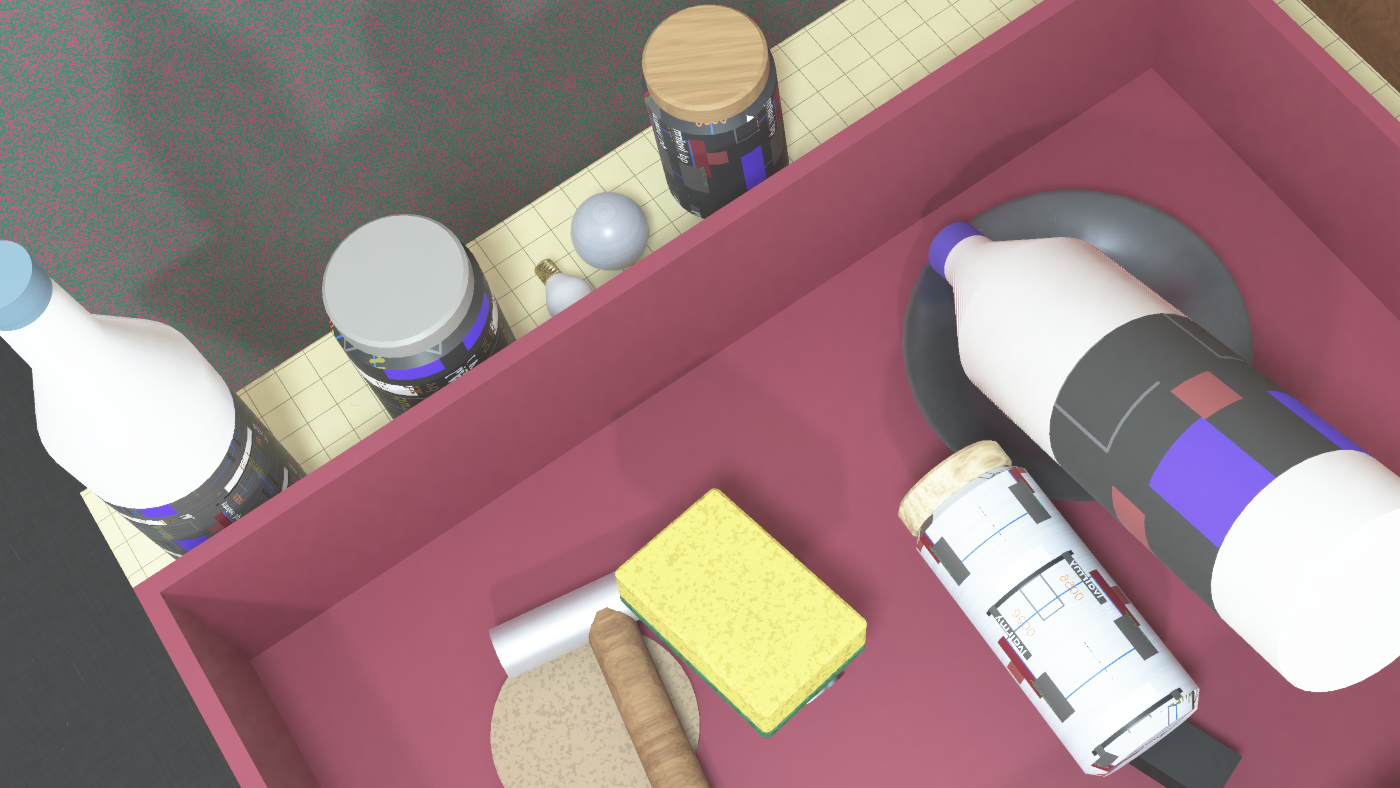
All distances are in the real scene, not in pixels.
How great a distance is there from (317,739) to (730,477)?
0.806ft

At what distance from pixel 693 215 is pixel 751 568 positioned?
0.261 meters

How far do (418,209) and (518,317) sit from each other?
0.390 metres

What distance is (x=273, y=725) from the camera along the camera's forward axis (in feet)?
2.837

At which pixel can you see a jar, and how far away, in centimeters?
(411, 308), 81.7 centimeters

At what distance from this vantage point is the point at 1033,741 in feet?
2.788

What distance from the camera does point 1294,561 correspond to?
66.9 cm

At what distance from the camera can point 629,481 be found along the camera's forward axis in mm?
928

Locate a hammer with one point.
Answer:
(619,668)

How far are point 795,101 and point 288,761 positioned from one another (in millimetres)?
453

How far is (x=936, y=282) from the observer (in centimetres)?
93.2

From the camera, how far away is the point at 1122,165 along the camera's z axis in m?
0.968

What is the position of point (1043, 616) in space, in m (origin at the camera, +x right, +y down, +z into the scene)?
(0.151, 0.098, 0.785)

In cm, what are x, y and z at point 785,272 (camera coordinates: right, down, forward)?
(4.4, -6.3, 92.3)

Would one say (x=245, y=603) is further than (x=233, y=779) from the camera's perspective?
No

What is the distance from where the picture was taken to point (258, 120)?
1160mm

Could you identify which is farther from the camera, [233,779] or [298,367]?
[233,779]

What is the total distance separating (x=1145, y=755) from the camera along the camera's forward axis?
819 millimetres

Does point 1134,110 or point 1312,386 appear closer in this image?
point 1312,386
